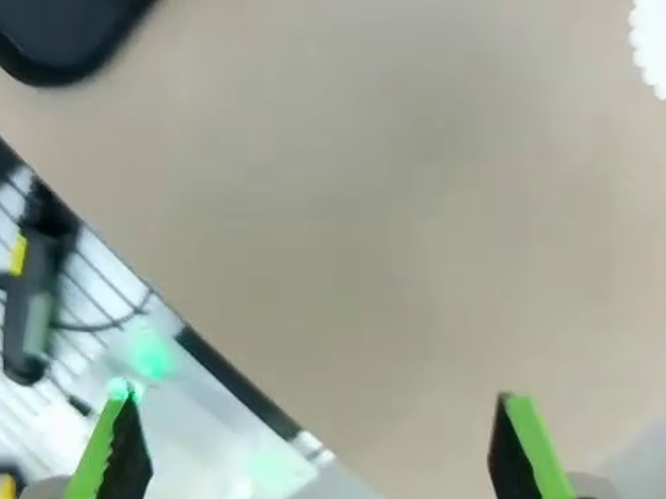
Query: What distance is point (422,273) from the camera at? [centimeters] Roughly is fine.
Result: 39 centimeters.
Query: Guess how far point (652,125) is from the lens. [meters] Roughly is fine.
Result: 0.34 meters.
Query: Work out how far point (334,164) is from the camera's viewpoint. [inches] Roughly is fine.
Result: 15 inches.
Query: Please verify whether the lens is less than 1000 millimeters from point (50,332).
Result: Yes.
